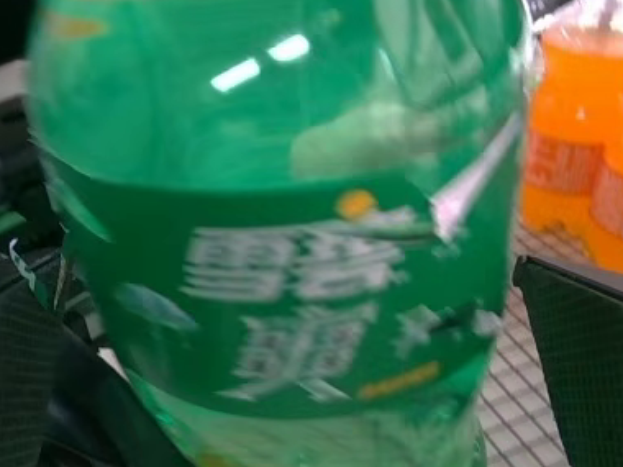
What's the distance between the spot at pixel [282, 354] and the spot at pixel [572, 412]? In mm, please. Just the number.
40
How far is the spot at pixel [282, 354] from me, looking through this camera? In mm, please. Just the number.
77
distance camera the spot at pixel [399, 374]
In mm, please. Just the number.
86
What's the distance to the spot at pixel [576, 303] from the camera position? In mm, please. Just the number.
87
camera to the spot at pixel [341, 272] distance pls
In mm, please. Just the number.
71
